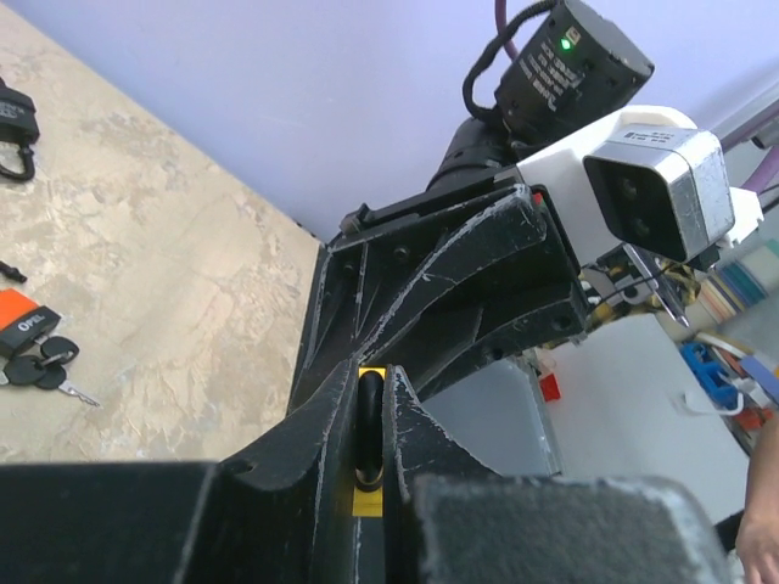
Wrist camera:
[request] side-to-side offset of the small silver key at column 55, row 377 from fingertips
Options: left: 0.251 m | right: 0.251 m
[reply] left: 0.251 m
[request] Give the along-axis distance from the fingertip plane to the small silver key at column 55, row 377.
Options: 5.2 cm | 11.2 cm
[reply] 11.2 cm
